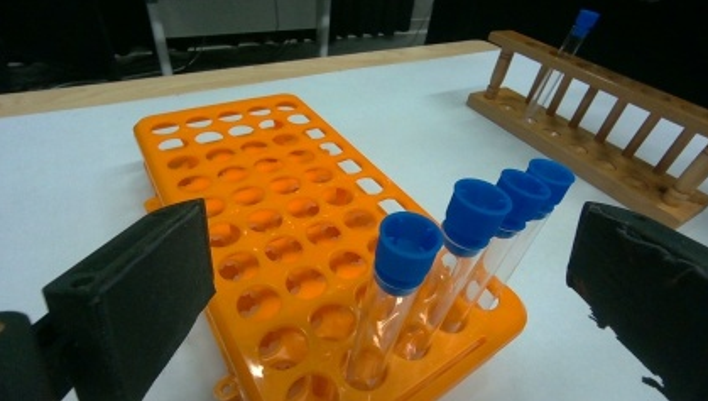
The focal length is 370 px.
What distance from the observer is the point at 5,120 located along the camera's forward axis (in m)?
0.313

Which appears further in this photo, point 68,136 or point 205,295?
point 68,136

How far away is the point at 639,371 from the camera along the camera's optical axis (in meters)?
0.203

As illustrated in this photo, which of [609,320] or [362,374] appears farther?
[362,374]

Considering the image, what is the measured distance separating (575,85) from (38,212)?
2.076ft

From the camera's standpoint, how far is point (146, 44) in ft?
6.190

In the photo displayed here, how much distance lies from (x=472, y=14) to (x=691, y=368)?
5.000 feet

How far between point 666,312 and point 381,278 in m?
0.057

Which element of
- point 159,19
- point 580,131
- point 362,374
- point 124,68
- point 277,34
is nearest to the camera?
point 362,374

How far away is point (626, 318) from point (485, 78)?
509mm

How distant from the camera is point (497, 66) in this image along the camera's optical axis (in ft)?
1.335

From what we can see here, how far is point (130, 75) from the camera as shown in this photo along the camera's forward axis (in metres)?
1.751

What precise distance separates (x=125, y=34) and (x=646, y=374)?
7.399ft

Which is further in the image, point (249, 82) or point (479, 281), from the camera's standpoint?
point (249, 82)

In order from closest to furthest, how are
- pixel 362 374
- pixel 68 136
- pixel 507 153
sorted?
pixel 362 374
pixel 68 136
pixel 507 153

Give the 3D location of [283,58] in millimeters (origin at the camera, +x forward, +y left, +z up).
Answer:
(2099, 406, 813)

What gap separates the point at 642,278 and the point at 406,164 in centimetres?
26.8

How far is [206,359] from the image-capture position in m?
0.181

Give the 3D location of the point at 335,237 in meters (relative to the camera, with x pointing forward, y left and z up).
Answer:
(0.194, 0.010, -0.020)

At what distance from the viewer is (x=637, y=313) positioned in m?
0.069

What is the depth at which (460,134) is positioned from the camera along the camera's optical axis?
0.386 metres

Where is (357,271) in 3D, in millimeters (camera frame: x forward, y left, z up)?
(176, -2, -34)

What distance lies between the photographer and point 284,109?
299 mm
